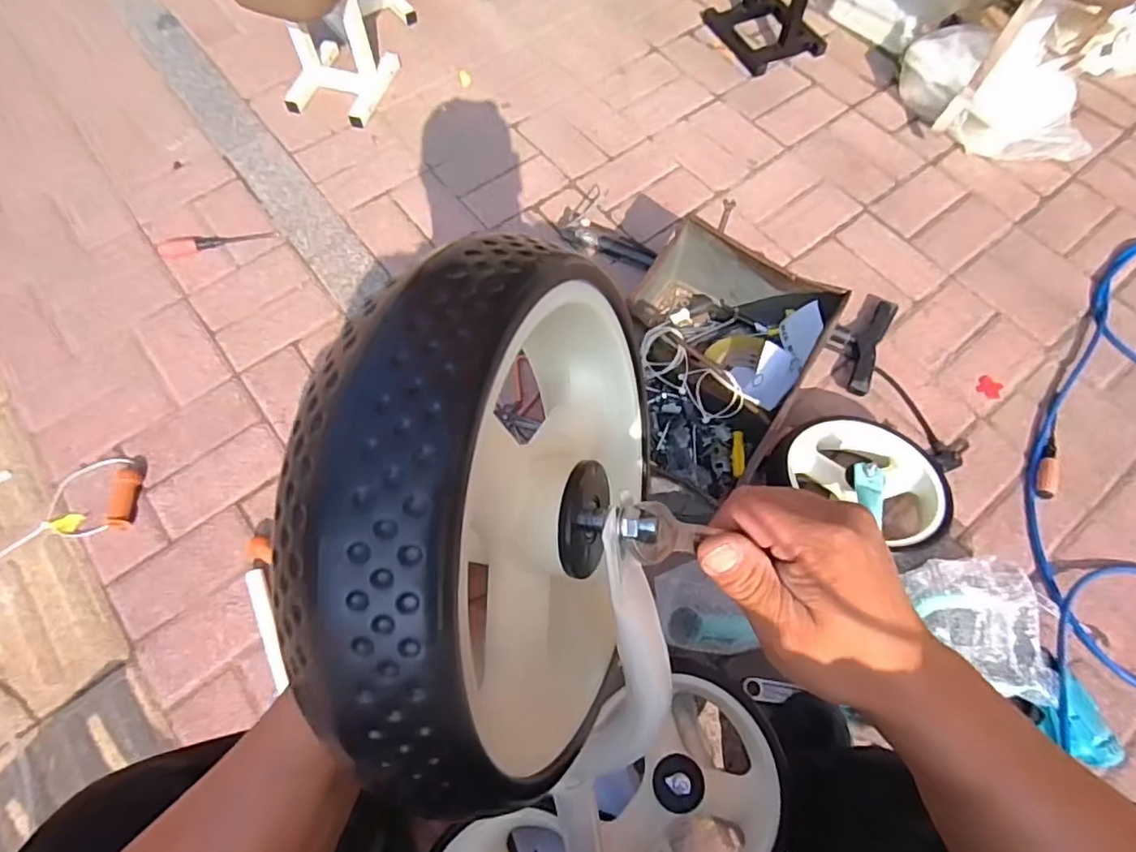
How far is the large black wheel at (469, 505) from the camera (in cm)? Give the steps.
Edge pixels: (513, 234), (410, 812)
Real size: about 24.5 cm
Size in the image = sqrt((513 - 410)^2 + (812 - 234)^2) = 587 px
Focal length: about 600 px
Depth = focal length * real size / size in the image = 600 * 24.5 / 587 = 25.0 cm
